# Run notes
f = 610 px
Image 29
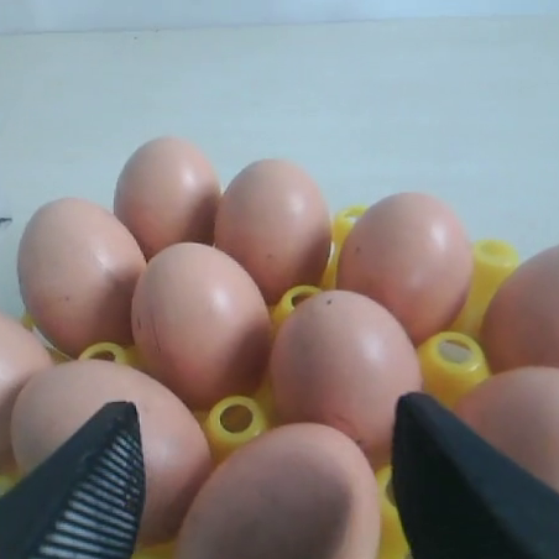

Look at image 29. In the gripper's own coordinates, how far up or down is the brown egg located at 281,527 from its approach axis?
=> 0.8 in down
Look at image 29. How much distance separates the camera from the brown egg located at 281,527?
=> 5.0 in
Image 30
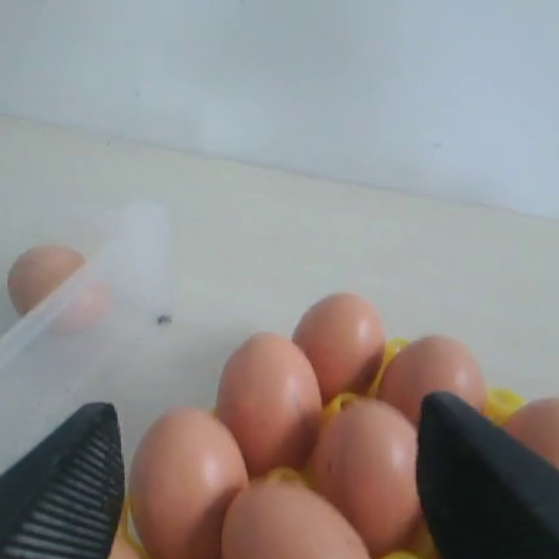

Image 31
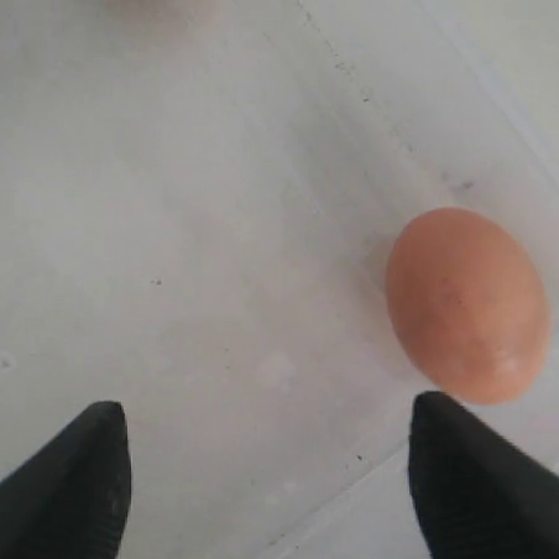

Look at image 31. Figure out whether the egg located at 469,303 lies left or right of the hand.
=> right
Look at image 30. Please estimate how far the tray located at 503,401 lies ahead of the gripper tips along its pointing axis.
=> 4.7 in
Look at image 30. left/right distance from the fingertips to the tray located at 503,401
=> 4.0 in to the right
